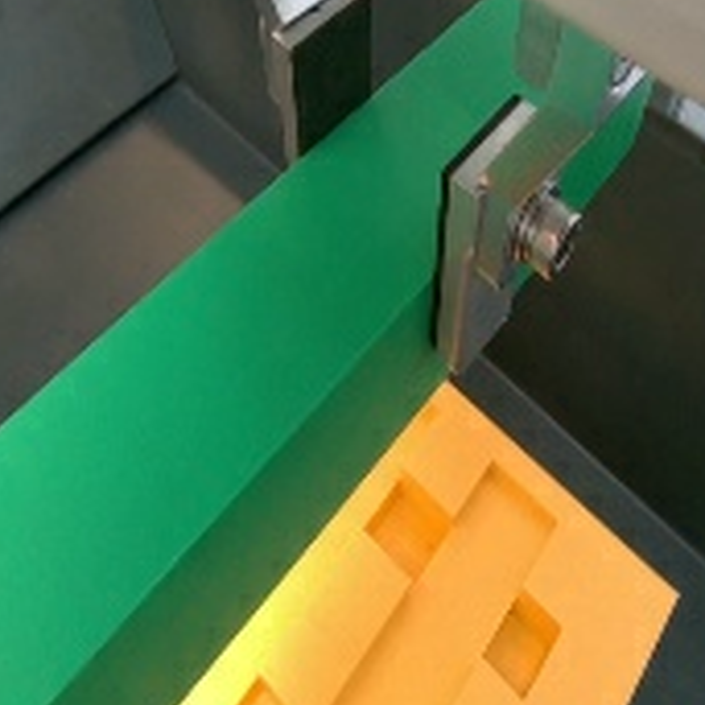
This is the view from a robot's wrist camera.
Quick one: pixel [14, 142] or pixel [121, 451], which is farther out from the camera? Pixel [14, 142] is more distant.
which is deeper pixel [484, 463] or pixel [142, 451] Pixel [484, 463] is the more distant one.
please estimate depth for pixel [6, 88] Roughly 47.1 cm from the viewpoint.
